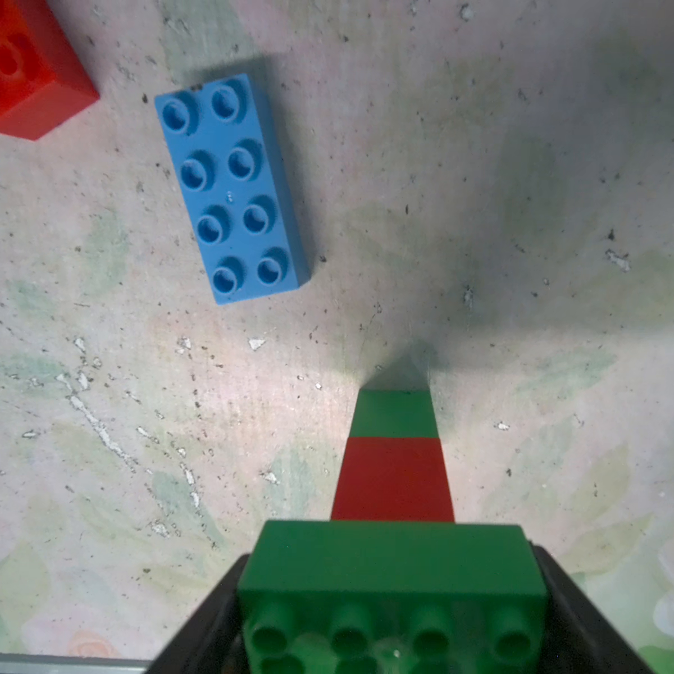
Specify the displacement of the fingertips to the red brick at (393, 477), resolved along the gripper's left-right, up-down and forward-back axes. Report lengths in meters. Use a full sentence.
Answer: Relative to the gripper's fingertips, the red brick at (393, 477) is positioned 0.003 meters right, 0.003 meters up and 0.025 meters forward.
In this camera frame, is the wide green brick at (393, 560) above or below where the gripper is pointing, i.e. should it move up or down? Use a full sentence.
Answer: For the jaws to point directly at the wide green brick at (393, 560), the camera frame direction is up.
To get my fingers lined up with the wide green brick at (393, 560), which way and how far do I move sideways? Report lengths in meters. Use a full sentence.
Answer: With respect to the gripper tips, the lateral displacement of the wide green brick at (393, 560) is 0.002 meters right.
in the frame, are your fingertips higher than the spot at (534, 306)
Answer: No.
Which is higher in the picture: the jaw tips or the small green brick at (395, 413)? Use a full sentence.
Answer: The small green brick at (395, 413) is higher in the picture.
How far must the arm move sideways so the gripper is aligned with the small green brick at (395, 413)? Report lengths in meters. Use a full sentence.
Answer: The side-to-side move that centers the gripper on the small green brick at (395, 413) is 0.004 meters right.
